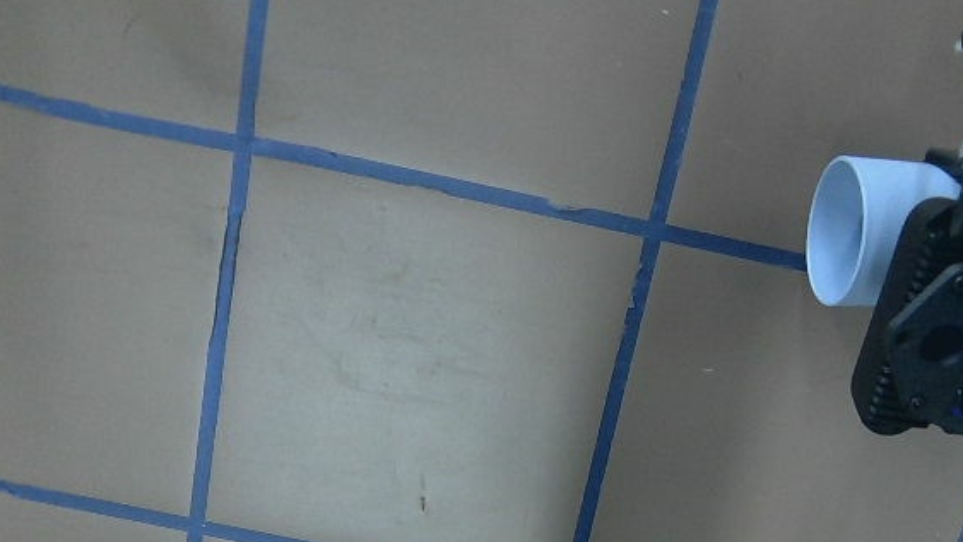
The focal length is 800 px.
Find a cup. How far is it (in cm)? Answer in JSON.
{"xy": [862, 202], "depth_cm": 36.8}
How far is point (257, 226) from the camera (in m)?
0.460
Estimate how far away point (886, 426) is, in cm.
30.7
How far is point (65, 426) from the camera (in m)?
0.487
